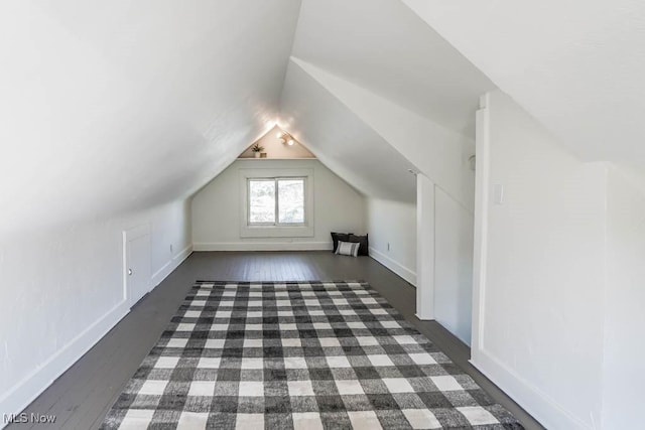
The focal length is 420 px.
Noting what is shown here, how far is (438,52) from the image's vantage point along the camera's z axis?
6.86 ft

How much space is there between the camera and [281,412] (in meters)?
1.98

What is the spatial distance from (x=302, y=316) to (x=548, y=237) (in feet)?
6.96

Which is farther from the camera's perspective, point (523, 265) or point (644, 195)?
point (523, 265)

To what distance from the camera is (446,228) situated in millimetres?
3379

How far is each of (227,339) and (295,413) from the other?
3.63 ft

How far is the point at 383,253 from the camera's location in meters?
5.88

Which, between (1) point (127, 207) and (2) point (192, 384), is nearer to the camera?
(2) point (192, 384)

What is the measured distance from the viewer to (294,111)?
4.61m

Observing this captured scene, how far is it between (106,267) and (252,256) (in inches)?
141

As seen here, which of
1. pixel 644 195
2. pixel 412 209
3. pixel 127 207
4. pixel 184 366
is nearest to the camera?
pixel 644 195

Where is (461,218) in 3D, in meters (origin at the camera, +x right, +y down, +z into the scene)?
(1.09, 0.02, 3.33)

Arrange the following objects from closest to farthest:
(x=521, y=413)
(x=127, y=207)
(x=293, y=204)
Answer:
(x=521, y=413) < (x=127, y=207) < (x=293, y=204)

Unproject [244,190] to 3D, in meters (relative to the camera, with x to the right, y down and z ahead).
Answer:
(-1.35, -0.42, 7.30)

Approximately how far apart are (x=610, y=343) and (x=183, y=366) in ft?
7.03

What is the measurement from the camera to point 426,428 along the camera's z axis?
1.85m

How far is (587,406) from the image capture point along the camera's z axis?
1.64 meters

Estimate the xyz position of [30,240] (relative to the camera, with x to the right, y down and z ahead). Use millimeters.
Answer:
(-1445, 125, 2092)

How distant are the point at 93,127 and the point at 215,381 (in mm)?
1459

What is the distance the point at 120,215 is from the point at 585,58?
10.2ft

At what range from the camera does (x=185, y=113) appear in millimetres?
2412

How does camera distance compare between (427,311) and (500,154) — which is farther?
(427,311)

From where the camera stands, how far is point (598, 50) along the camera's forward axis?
1161mm
